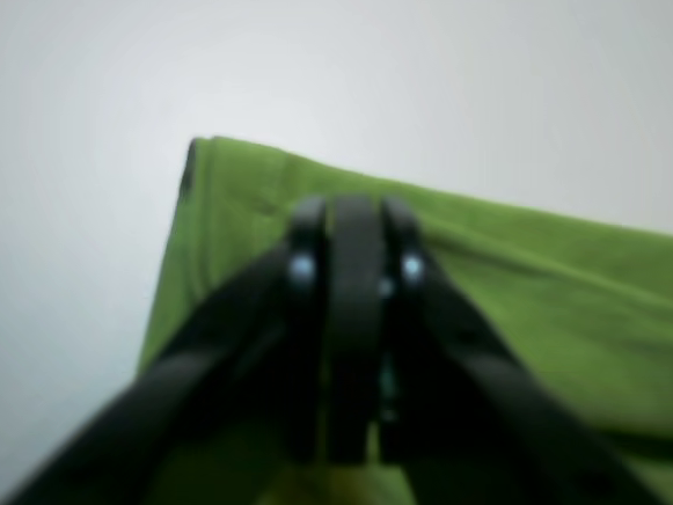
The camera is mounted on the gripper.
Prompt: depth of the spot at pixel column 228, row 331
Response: 8.7 cm

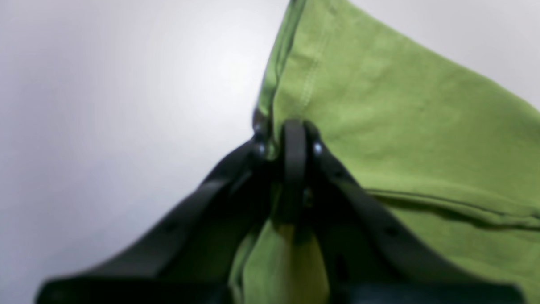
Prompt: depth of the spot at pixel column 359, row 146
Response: 13.4 cm

